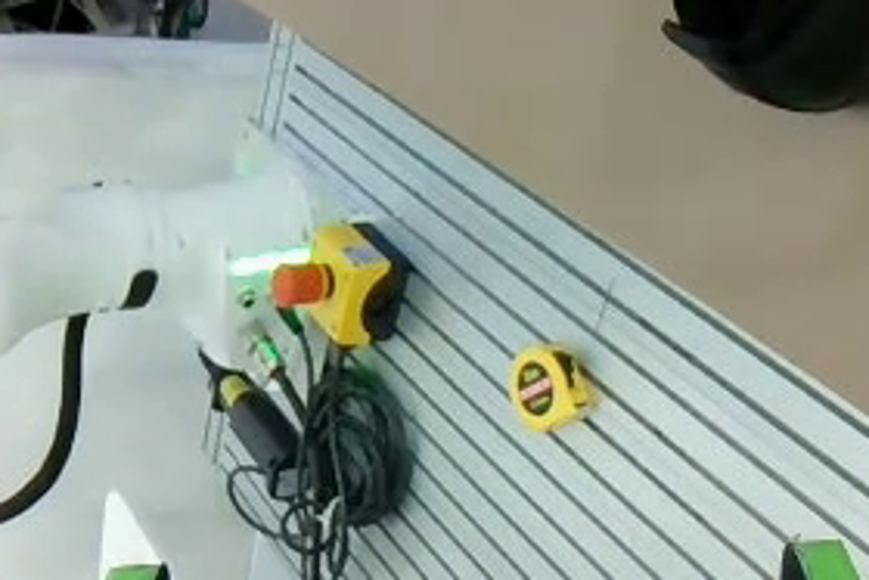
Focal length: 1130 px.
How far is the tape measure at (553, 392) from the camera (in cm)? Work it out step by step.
True size ≈ 5.9 cm
Opposite edges: (534, 348), (567, 425)
Size in pixels = √((567 - 534)² + (425 - 348)²) = 84 px
Distance from the camera = focal length × true size / size in pixels = 1130 × 5.9 / 84 = 79.4 cm
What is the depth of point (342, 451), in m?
0.996
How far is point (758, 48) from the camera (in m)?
0.371
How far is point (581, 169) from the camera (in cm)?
57.0
